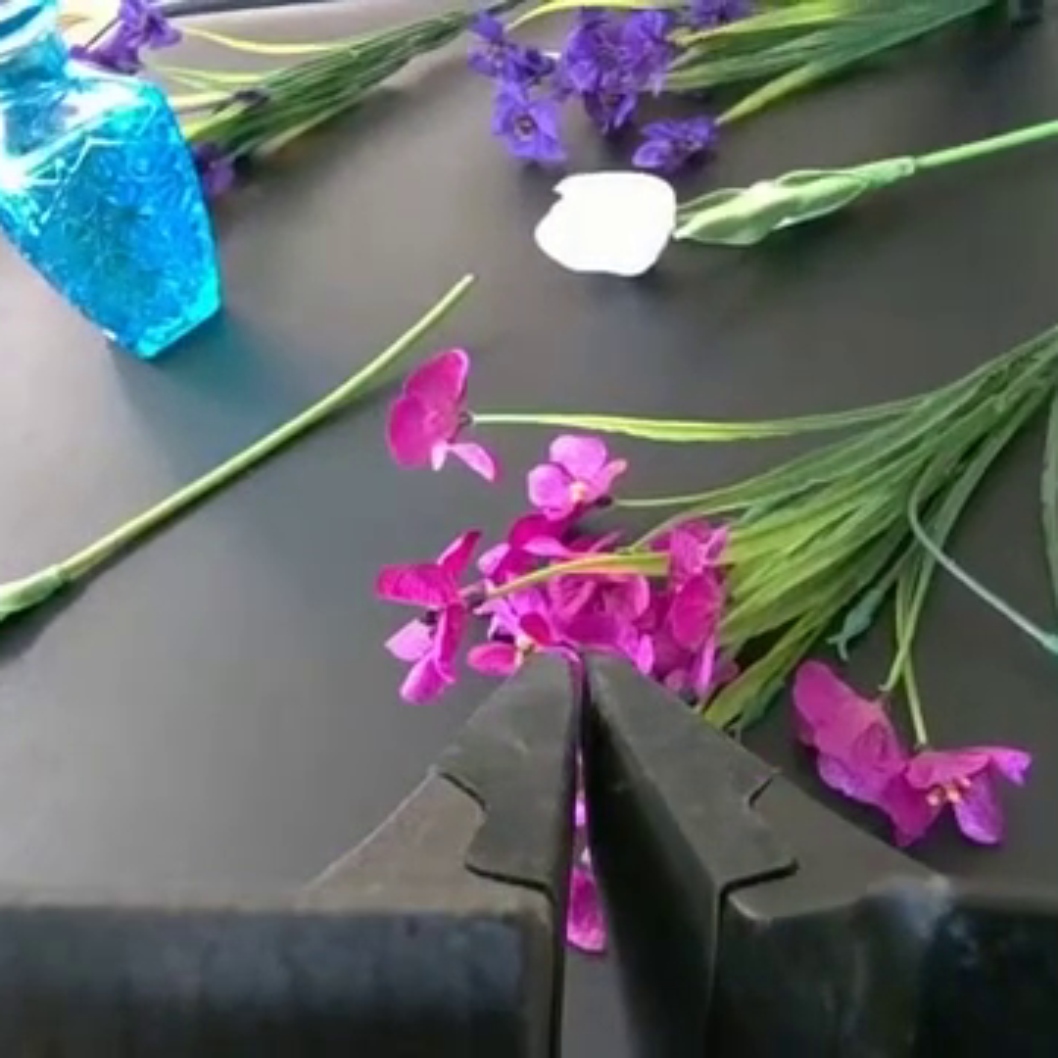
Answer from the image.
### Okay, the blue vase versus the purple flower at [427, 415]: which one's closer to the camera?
The purple flower.

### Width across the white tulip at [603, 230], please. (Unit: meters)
0.034 meters.

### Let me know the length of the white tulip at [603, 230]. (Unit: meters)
0.050 meters.

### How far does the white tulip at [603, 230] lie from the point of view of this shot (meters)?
0.343 meters.

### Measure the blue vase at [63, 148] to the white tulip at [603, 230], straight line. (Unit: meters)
0.194 meters.

